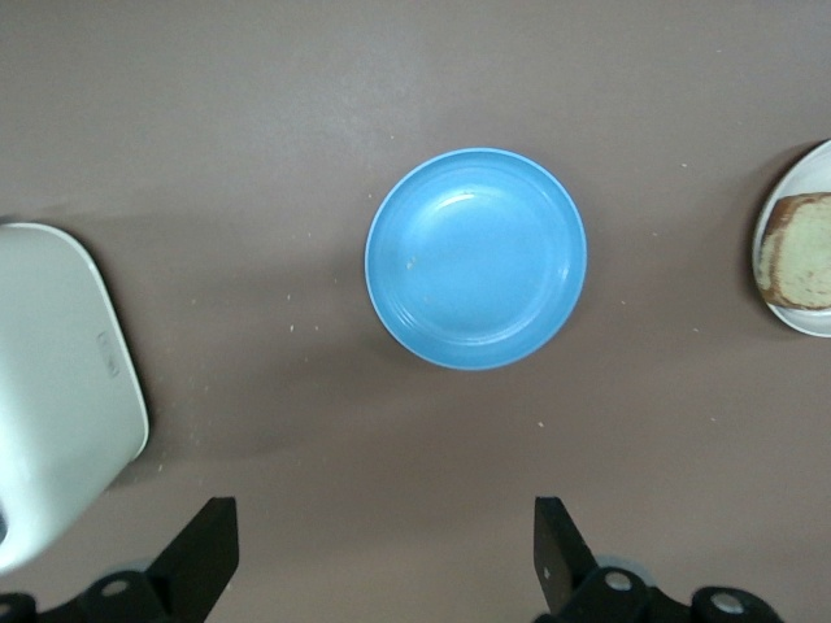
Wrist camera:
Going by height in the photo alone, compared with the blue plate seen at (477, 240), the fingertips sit lower.
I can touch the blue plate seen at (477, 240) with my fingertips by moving 2.4 inches right, 4.2 inches up and 12.0 inches forward.
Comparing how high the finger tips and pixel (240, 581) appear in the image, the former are higher.
